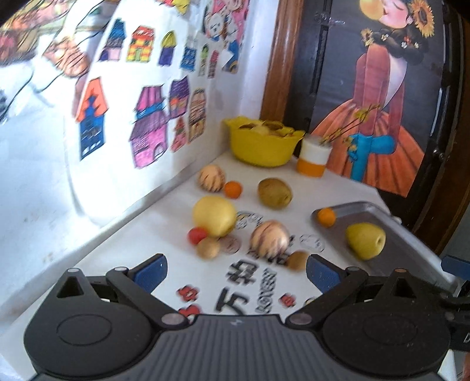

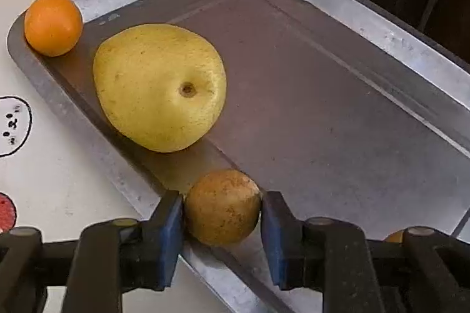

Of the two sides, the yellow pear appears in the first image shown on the right.
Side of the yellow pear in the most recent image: left.
